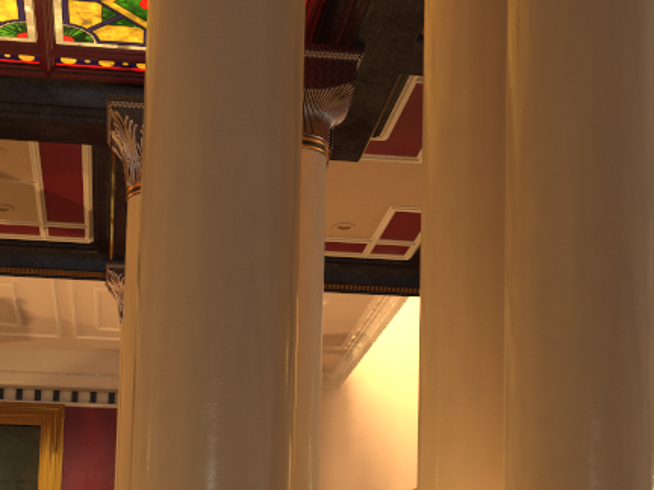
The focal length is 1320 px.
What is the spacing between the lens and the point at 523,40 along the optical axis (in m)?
3.17

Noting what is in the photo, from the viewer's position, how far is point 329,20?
843 cm

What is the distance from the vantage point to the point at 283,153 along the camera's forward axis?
291cm

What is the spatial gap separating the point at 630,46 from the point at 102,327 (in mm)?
12662

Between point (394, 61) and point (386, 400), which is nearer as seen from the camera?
point (394, 61)

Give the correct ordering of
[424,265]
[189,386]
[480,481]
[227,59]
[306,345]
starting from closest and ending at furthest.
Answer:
[189,386] < [227,59] < [480,481] < [424,265] < [306,345]

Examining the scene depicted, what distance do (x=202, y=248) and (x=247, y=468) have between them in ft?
1.52

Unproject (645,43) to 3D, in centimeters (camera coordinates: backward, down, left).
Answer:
(-311, -42, -69)

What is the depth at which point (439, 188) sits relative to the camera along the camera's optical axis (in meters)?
3.90

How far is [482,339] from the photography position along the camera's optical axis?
3693 millimetres

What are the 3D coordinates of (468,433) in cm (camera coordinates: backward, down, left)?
(-361, 51, -39)

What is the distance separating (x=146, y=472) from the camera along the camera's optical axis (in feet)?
8.74

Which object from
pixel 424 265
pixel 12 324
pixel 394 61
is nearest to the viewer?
pixel 424 265

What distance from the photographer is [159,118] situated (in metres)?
2.92

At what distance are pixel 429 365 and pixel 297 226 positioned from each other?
3.21ft

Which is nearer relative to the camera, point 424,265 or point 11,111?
point 424,265

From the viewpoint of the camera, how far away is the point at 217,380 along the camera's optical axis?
2.68m

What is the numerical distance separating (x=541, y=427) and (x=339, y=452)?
46.9ft

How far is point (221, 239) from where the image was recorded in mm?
2776

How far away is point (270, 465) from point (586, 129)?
1.00 m

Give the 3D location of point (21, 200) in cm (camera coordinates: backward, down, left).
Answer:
(-1129, -36, 257)

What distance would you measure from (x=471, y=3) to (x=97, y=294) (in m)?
10.4
